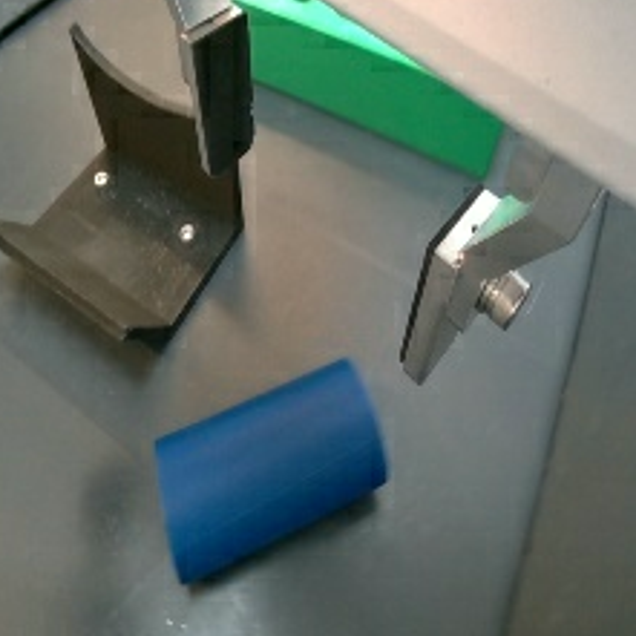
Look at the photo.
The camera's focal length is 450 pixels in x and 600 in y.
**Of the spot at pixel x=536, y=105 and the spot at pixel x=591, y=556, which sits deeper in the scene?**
the spot at pixel x=591, y=556

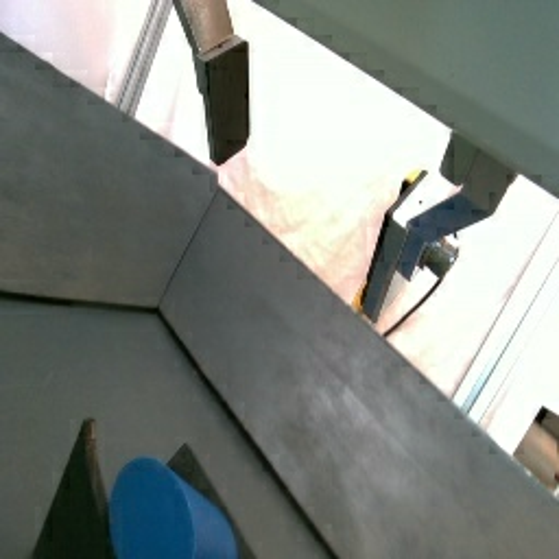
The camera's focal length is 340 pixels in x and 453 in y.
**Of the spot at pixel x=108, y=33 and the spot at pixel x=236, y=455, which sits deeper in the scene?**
the spot at pixel x=108, y=33

